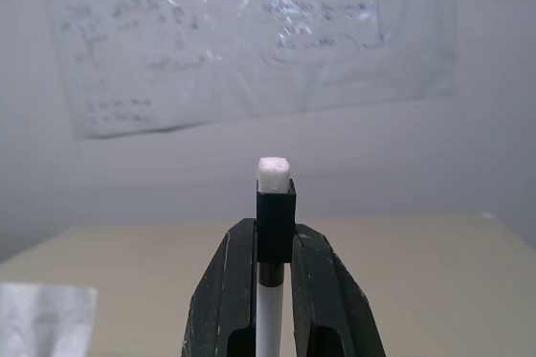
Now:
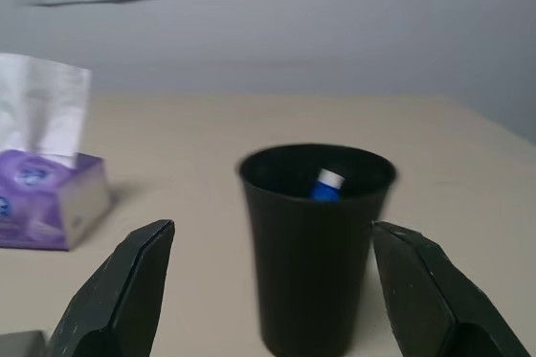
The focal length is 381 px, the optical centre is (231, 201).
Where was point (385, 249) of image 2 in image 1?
on the gripper
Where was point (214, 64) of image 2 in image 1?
[254, 179]
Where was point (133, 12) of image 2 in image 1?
[177, 138]
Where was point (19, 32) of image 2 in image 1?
[79, 160]
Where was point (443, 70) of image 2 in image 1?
[495, 172]
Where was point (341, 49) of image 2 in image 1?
[380, 159]
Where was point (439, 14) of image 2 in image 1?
[482, 120]
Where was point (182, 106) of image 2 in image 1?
[217, 239]
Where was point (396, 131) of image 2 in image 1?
[437, 282]
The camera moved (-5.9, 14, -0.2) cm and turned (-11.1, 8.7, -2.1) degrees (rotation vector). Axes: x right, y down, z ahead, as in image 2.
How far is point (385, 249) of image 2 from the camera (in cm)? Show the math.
Same point in image 1: it moves with the camera, so can't triangulate
Depth ≈ 11.5 cm
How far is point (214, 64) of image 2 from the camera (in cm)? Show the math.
Same point in image 1: (254, 179)
Lens distortion: small
Without the rotation = (254, 179) rotated by (11.1, -8.7, 2.1) degrees = (198, 103)
Shift in y = 103 − 64 = 39 px
Pixels from centre = 103 − 201 = -98 px
Depth = (focal length × move down − pixels from centre × move ahead) / shift = (381 × 14 − (-98) × (-0.2)) / 39 = (5334 − 19.6) / 39 = 5314.4 / 39 = 136.3 cm
